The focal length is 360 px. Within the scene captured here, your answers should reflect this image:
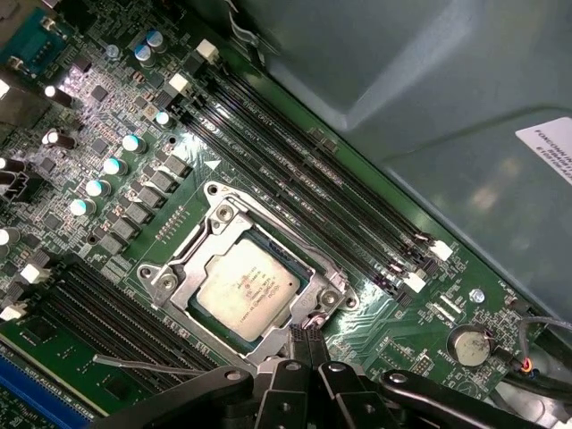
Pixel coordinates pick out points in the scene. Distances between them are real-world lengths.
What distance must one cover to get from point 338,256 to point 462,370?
3.78 inches

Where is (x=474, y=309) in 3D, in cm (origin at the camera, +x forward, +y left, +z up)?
(19.3, -10.4, -4.9)

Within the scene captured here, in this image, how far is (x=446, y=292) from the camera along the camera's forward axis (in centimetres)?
19.1

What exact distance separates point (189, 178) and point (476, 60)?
0.462ft

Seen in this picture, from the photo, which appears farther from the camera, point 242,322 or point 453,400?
point 242,322

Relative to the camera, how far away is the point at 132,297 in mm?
185

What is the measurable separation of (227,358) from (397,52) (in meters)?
0.163

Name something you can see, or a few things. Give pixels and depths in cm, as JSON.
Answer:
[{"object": "thin metal rod", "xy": [147, 365], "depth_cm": 18.3}, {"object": "cpu cover", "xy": [268, 224], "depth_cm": 18.4}]

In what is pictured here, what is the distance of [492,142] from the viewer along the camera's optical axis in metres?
0.095

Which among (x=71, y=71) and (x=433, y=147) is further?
(x=71, y=71)

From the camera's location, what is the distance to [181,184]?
182mm

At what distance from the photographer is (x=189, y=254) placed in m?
0.179

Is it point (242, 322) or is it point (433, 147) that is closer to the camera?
point (433, 147)

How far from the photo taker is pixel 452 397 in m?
0.098

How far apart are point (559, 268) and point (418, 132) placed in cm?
7.8

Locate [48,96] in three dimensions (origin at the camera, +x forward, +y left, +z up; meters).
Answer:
(0.165, 0.111, 0.059)

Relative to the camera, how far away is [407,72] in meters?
0.097

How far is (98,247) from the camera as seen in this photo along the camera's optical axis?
7.20 inches
